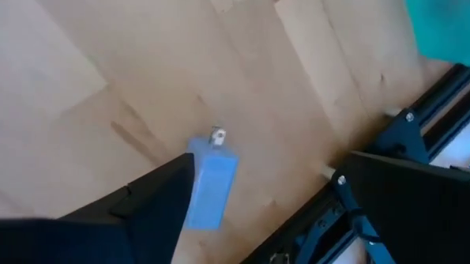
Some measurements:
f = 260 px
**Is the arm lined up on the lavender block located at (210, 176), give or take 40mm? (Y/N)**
N

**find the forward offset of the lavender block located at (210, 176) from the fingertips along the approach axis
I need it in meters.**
0.054m

